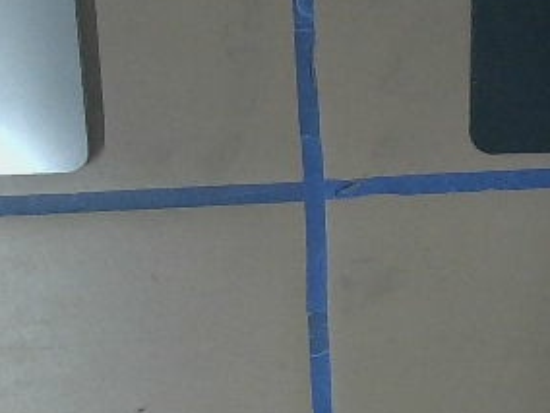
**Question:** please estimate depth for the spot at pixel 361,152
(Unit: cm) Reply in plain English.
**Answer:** The spot at pixel 361,152 is at a depth of 44.0 centimeters.

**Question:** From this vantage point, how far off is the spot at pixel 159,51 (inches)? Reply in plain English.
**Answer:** The spot at pixel 159,51 appears at a camera distance of 17.0 inches.

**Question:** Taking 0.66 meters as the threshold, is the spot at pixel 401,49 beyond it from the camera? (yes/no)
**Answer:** No

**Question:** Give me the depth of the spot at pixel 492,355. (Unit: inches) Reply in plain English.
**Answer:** In camera coordinates, the spot at pixel 492,355 has a depth of 18.0 inches.

